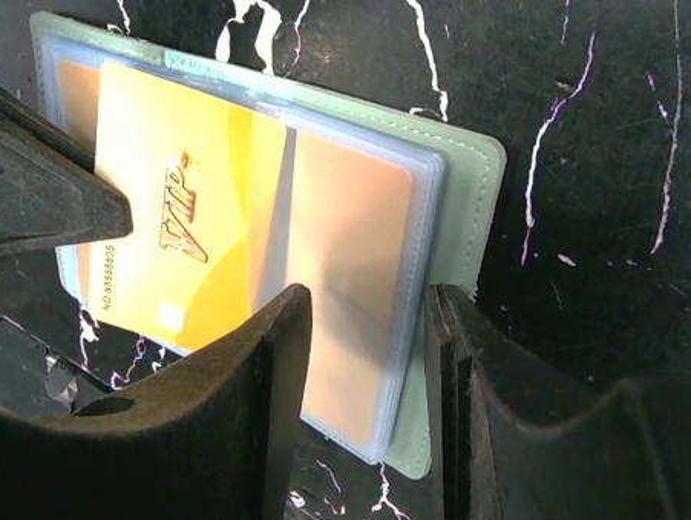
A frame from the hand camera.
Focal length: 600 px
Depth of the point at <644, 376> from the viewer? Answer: 0.140 m
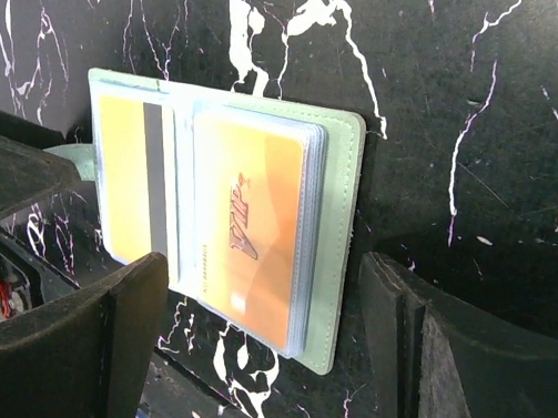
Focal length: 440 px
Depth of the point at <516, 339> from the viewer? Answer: 0.071 m
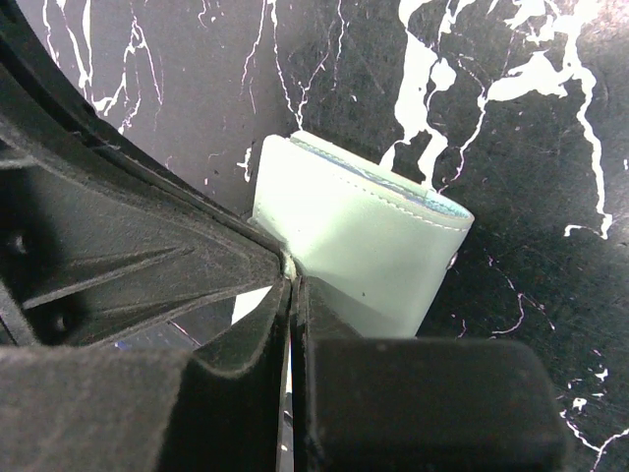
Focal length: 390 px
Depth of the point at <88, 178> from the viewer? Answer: 0.098 m
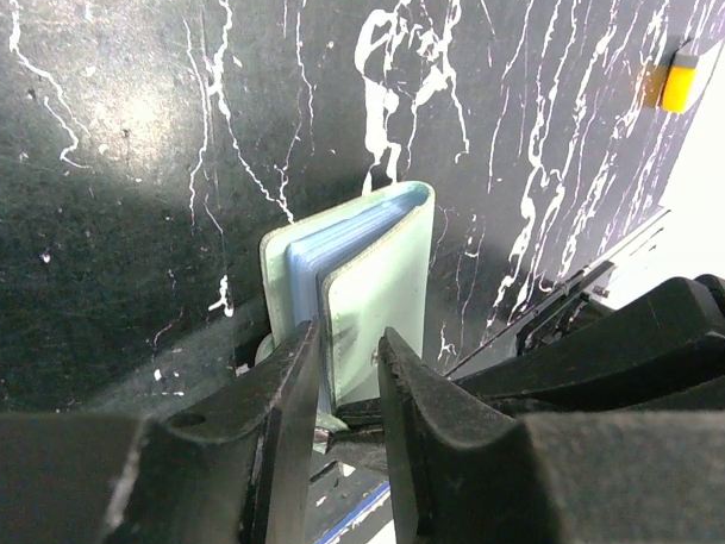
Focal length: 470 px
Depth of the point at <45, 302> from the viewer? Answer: 0.112 m
